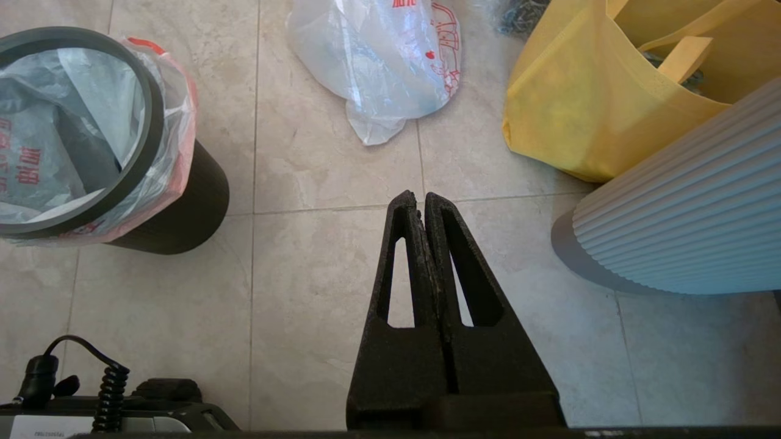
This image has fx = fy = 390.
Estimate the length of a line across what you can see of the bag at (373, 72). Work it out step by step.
Real size: about 27.1 cm
Opposite edges: (311, 72), (459, 72)
Size in the image = 459 - 311 = 148 px
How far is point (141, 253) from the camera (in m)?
0.678
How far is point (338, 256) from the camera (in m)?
0.671
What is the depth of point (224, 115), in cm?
74.3
